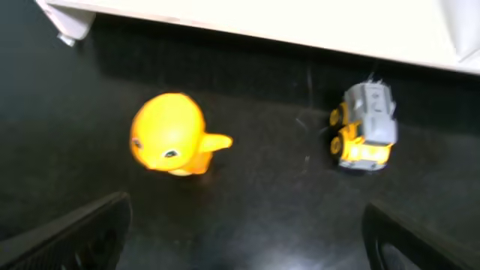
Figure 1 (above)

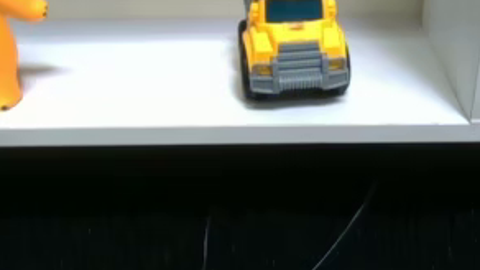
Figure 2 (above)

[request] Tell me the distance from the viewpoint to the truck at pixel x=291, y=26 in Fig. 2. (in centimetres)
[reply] approximately 29.7 centimetres
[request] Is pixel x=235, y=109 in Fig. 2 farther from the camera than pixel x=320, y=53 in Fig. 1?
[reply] no
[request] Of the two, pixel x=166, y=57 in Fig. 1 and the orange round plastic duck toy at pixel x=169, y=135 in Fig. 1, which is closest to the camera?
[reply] the orange round plastic duck toy at pixel x=169, y=135 in Fig. 1
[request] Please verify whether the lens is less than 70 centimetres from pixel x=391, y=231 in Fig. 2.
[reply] yes
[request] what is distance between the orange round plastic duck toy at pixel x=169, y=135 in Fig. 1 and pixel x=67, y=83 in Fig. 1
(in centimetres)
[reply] approximately 26.9 centimetres
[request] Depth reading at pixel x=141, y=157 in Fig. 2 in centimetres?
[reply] approximately 46.1 centimetres
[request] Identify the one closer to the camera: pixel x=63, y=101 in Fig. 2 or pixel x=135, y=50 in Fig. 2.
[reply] pixel x=63, y=101 in Fig. 2
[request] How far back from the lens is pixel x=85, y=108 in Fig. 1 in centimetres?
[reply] approximately 34.6 centimetres
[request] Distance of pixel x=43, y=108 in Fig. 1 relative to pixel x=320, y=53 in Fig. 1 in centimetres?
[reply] approximately 42.8 centimetres
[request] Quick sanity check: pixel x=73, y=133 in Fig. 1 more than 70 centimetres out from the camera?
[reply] no
